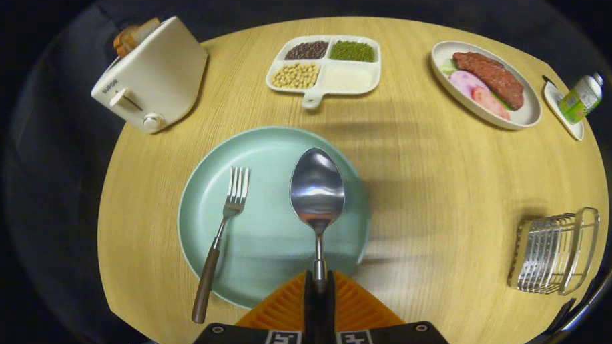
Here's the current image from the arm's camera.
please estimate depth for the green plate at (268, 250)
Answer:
About 8.4in
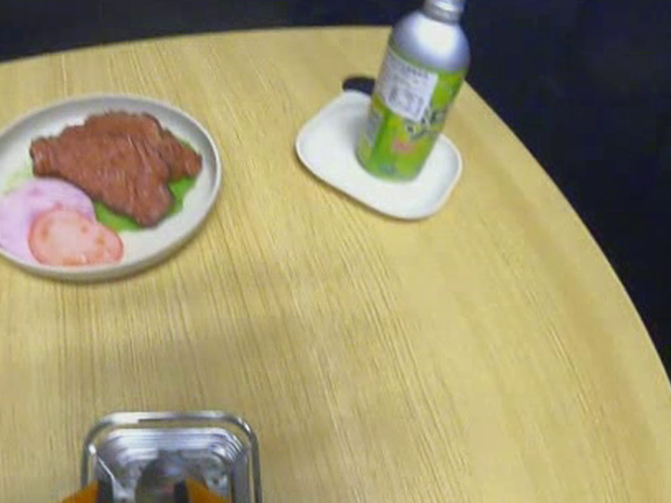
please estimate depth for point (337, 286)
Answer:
About 15.3in
